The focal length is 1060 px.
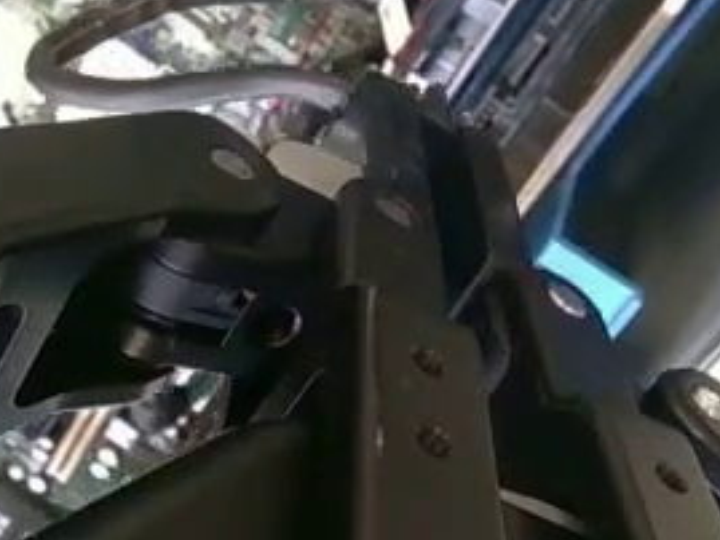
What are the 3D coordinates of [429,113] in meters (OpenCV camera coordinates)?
(0.010, -0.023, 0.153)

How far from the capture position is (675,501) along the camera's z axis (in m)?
0.092

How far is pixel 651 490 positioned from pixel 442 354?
2.1cm

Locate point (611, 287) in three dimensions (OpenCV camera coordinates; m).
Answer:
(0.048, 0.003, 0.201)

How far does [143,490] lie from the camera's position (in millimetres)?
79

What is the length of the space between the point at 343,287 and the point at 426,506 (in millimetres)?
29

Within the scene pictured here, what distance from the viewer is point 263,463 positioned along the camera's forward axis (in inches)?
3.38

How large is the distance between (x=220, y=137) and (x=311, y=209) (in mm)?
13

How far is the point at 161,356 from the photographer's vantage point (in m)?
0.114

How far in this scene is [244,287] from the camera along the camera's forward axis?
4.42 inches

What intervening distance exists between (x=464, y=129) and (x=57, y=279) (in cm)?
6.9

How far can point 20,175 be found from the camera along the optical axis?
0.316ft

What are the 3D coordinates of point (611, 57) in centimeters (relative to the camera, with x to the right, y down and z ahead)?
(4.4, -3.7, 18.1)

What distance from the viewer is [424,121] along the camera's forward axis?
0.150 meters

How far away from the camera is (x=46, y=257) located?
95 mm

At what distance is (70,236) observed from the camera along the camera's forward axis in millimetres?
95
